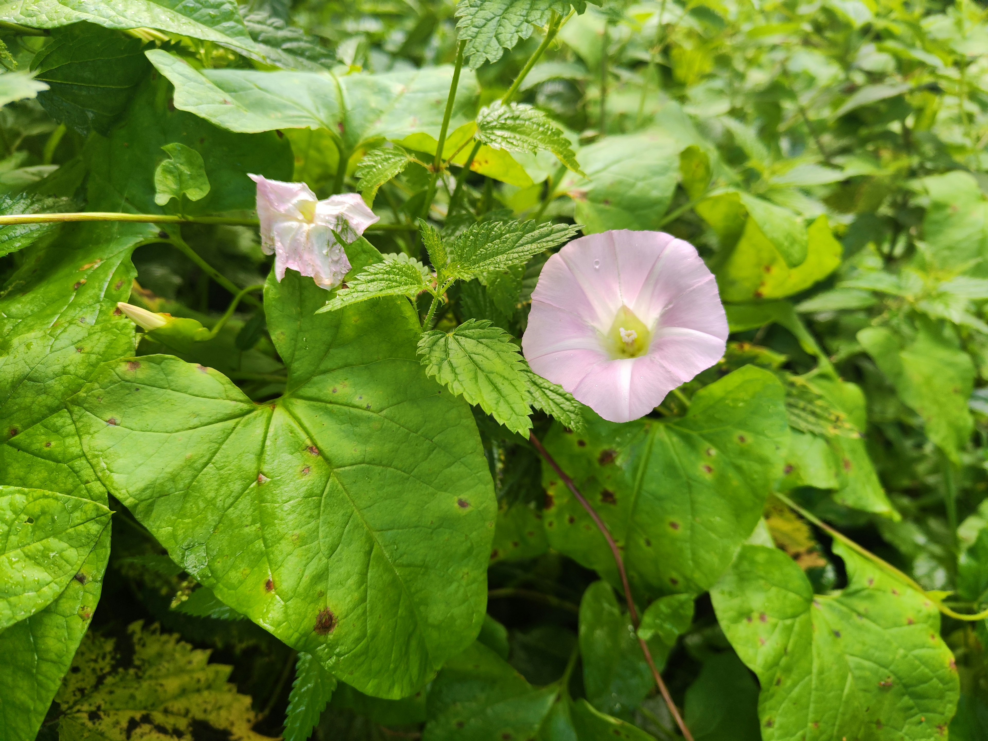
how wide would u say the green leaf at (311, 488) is Just about 10.9cm.
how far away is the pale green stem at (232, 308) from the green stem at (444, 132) Roughly 7.8cm.
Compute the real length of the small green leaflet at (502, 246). It measures roughly 3.7cm.
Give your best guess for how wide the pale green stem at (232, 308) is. About 0.2cm.
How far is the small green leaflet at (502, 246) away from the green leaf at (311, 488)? I get 7.7cm.
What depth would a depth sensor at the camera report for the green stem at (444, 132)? I'd estimate 20.5cm.
